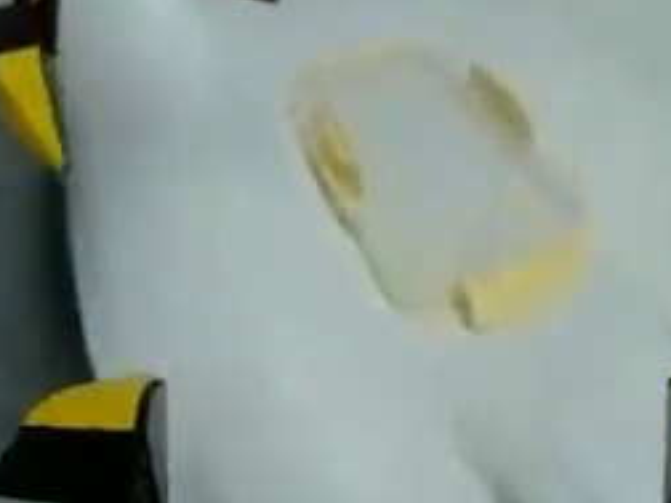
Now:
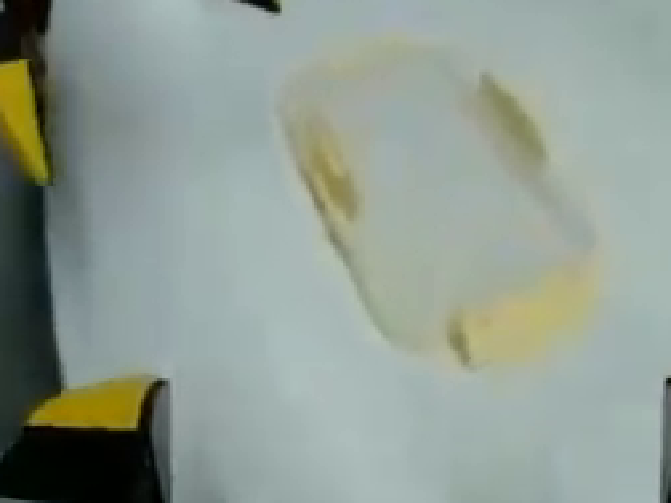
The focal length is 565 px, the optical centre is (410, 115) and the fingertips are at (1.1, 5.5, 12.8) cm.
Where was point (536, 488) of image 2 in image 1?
[539, 437]
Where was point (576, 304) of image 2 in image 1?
[568, 269]
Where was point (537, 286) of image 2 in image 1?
[530, 254]
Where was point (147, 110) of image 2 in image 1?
[157, 116]
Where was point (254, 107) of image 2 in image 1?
[259, 107]
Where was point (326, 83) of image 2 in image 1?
[326, 81]
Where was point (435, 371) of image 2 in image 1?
[440, 333]
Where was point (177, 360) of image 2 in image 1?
[176, 356]
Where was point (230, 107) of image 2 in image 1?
[235, 108]
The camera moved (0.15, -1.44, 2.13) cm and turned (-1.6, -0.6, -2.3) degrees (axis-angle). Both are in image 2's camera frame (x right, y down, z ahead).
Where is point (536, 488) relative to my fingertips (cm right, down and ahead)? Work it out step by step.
In image 1: (539, 437)
Lens distortion: too large to triangulate
Estimated depth ≈ 16.6 cm
Right of the camera ≈ 4.5 cm
Down from the camera ≈ 13.3 cm
Offset = (right, down, depth) − fingertips = (4.5, 13.3, 16.6) − (1.1, 5.5, 12.8) = (3.4, 7.8, 3.8) cm
Between the fingers? no
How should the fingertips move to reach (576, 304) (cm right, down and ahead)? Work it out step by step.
In image 1: (568, 269)
Lens distortion: too large to triangulate
Estimated depth ≈ 22.7 cm
Right of the camera ≈ 7.2 cm
Down from the camera ≈ 8.2 cm
Offset = (right, down, depth) − fingertips = (7.2, 8.2, 22.7) − (1.1, 5.5, 12.8) = (6.1, 2.7, 9.9) cm
Between the fingers? no
